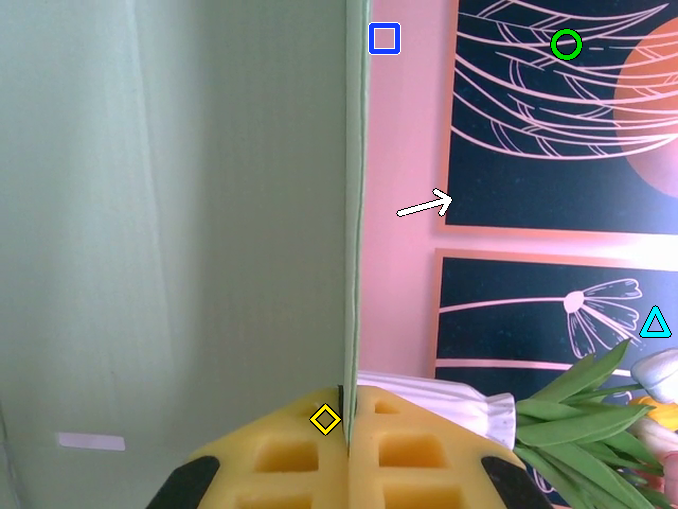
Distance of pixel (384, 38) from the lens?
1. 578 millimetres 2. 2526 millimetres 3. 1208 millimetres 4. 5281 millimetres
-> 1.
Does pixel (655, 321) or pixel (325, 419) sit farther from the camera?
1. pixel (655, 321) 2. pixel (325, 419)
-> 1.
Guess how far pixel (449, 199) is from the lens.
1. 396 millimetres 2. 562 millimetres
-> 2.
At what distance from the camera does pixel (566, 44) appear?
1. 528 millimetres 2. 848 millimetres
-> 1.
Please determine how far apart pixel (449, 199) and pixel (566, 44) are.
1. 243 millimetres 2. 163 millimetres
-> 1.
